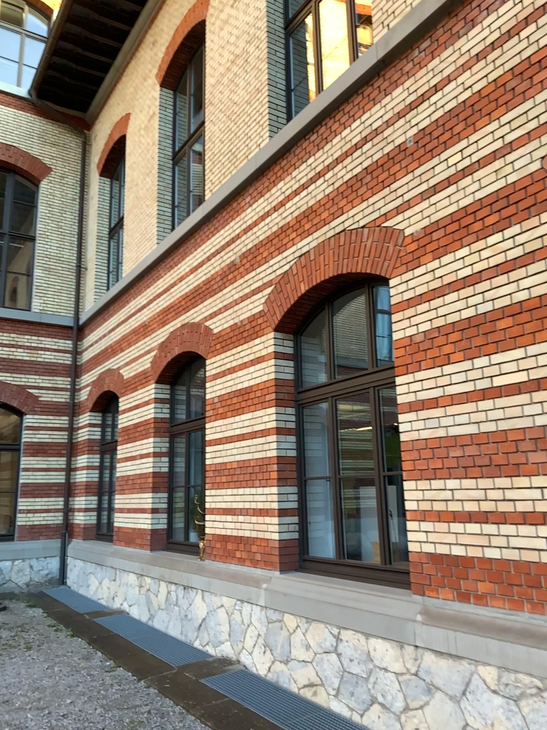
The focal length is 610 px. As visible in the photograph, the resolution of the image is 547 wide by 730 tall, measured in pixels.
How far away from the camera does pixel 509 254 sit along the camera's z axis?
3846 mm

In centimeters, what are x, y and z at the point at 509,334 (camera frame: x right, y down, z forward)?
(149, -15, 379)

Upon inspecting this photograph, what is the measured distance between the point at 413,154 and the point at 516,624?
10.9 feet

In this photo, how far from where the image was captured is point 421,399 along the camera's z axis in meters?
4.35

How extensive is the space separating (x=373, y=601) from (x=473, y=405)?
1.68m

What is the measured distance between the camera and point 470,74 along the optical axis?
429 cm

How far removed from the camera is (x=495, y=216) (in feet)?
13.0

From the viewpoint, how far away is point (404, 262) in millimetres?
4633

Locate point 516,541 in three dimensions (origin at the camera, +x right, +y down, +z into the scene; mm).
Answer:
(1450, 1099, 3607)

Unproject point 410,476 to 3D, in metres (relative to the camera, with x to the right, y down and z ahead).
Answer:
(0.99, 0.86, 4.36)

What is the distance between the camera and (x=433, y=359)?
431cm

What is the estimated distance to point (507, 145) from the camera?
3.94 m

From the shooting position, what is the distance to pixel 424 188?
14.9ft

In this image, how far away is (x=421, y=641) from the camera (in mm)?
3996

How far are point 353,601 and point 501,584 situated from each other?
1.31 meters
